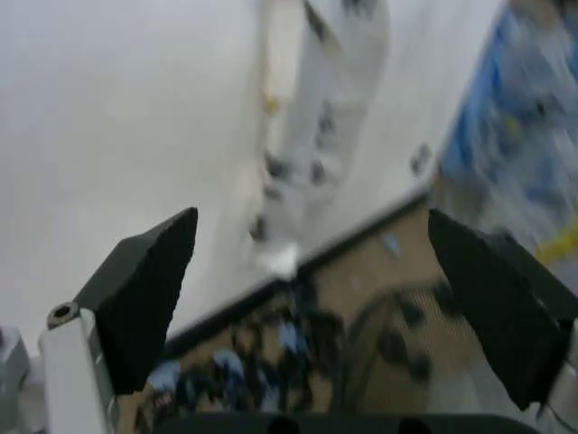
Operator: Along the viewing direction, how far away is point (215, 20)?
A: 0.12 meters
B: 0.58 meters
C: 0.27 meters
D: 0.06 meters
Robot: C
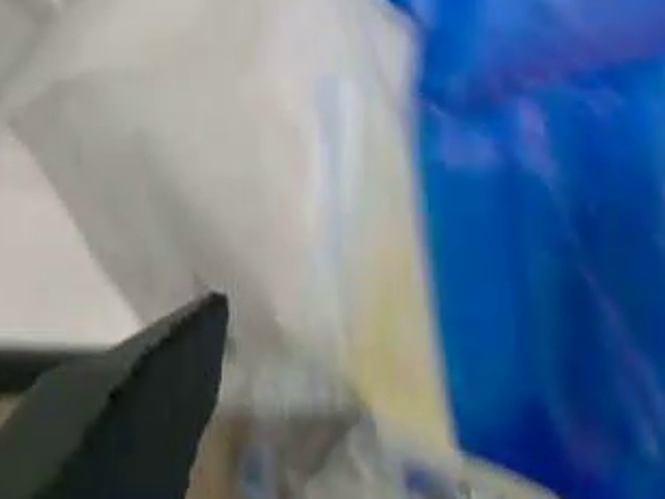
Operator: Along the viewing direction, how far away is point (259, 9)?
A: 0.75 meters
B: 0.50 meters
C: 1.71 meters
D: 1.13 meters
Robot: B
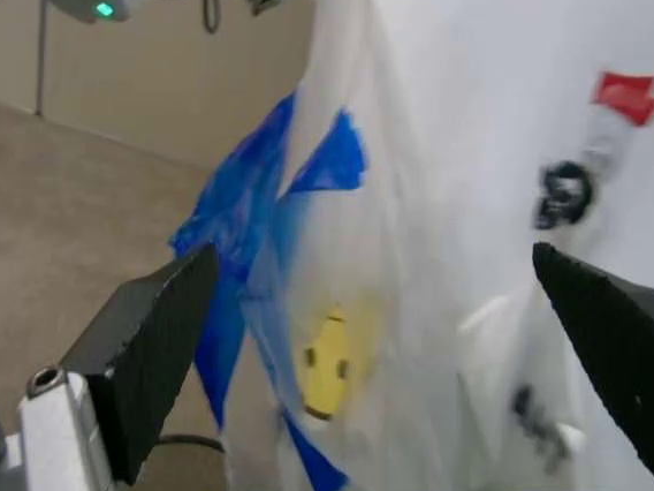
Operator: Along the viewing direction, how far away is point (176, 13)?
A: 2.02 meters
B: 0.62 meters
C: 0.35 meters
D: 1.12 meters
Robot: A
